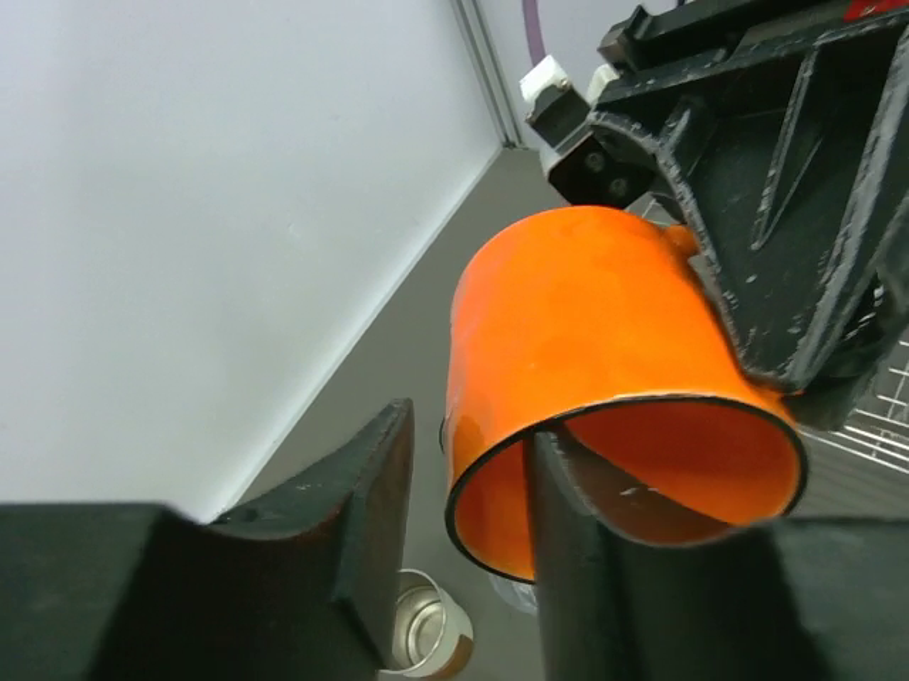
(1) How far should the hand move laterally to line up with the orange cup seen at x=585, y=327?
Solution: 1.1 inches to the right
